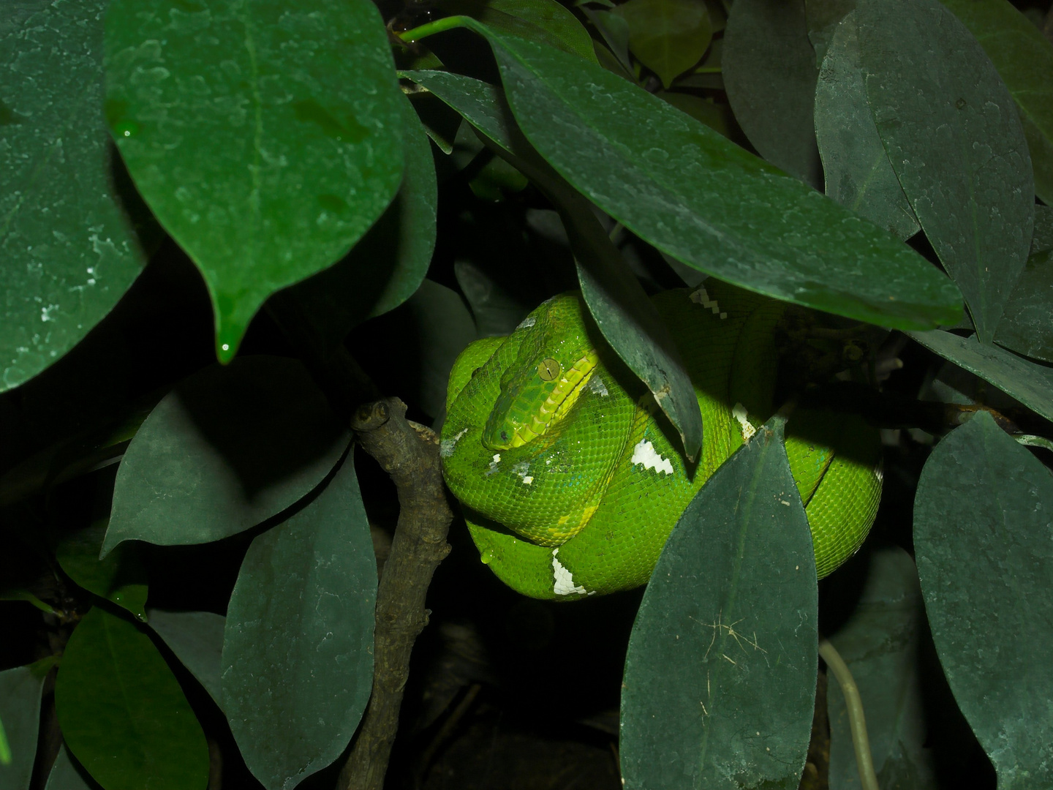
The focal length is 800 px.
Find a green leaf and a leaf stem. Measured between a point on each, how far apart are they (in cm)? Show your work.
Green leaf: pixel (714, 196), depth: about 22.2 cm
Leaf stem: pixel (432, 28), depth: about 29.7 cm
Offset in the image plane: about 11.9 cm
Depth offset = 29.7 - 22.2 = 7.5 cm
Straight-line distance = sqrt(offset in the image plane^2 + depth offset^2) = sqrt(11.9^2 + 7.5^2) = 14.1 cm
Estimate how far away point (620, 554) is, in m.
0.41
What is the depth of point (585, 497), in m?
0.41
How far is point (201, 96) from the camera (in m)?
0.18
